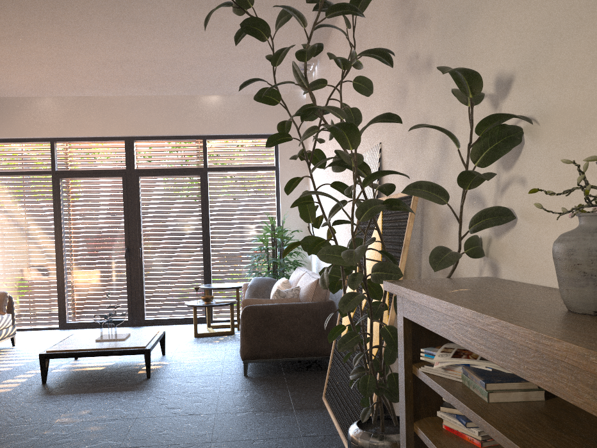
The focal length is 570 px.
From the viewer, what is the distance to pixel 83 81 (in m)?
7.44

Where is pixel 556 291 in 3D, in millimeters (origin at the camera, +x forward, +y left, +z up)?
(1761, -800, -211)

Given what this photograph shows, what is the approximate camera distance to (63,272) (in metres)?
8.58

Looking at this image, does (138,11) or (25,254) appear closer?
(138,11)

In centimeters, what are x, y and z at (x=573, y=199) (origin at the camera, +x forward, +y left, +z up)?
(179, -86, 8)

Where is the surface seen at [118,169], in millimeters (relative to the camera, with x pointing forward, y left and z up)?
(8699, 2759, 830)

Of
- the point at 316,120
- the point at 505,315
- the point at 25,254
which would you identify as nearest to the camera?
the point at 505,315

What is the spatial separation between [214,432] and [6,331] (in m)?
4.40

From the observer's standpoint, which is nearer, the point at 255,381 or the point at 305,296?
the point at 255,381

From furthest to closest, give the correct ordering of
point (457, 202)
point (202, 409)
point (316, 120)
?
point (316, 120), point (202, 409), point (457, 202)

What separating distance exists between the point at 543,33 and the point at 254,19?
5.83ft

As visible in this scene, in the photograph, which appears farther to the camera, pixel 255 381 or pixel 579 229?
pixel 255 381

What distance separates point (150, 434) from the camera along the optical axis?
3875mm

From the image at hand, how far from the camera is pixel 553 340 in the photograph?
105cm

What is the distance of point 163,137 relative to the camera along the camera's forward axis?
8762mm

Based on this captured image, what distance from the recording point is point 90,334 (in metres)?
6.26

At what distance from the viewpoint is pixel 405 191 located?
2.29m

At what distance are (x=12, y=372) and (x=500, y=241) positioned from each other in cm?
540

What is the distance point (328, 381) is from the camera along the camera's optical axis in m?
4.52

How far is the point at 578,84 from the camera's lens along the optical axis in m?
1.76

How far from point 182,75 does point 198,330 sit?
3523 millimetres

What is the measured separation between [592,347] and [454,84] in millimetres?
2024

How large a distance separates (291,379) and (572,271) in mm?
4223
